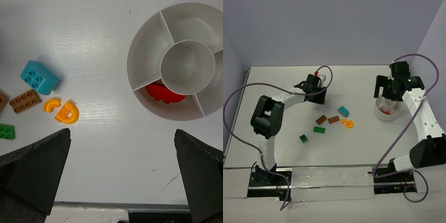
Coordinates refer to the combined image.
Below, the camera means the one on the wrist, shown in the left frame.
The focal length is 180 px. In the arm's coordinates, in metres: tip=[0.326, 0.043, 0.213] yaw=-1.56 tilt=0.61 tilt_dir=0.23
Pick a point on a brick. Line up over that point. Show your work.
Brick: at (162, 92)
Spot straight below the gripper: (136, 102)
Error right in the picture ~ 0.035 m
Error up in the picture ~ 0.009 m
Picture right, in the arm's axes = (cos(yaw), sin(yaw)) = (cos(-1.56), sin(-1.56)) = (0.011, -1.000)
Picture up, in the arm's axes = (-sin(yaw), cos(yaw)) = (1.000, 0.011)
Move = error right * picture right + error up * picture up = 0.035 * (0.011, -1.000) + 0.009 * (1.000, 0.011) = (0.009, -0.035) m
Target = tip + move = (0.326, 0.043) + (0.009, -0.035) = (0.335, 0.008) m
Distance to move = sqrt(0.009**2 + (-0.035)**2) = 0.036 m
Lined up before the move (within 0.02 m)? 0.036 >= 0.02, so no
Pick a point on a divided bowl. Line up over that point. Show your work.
Divided bowl: at (144, 61)
Spot straight below the gripper: (136, 102)
Error right in the picture ~ 0.004 m
Error up in the picture ~ 0.053 m
Picture right, in the arm's axes = (cos(yaw), sin(yaw)) = (cos(-1.56), sin(-1.56)) = (0.011, -1.000)
Picture up, in the arm's axes = (-sin(yaw), cos(yaw)) = (1.000, 0.011)
Move = error right * picture right + error up * picture up = 0.004 * (0.011, -1.000) + 0.053 * (1.000, 0.011) = (0.053, -0.003) m
Target = tip + move = (0.326, 0.043) + (0.053, -0.003) = (0.379, 0.040) m
Distance to move = sqrt(0.053**2 + (-0.003)**2) = 0.053 m
Lined up before the move (within 0.02 m)? 0.053 >= 0.02, so no
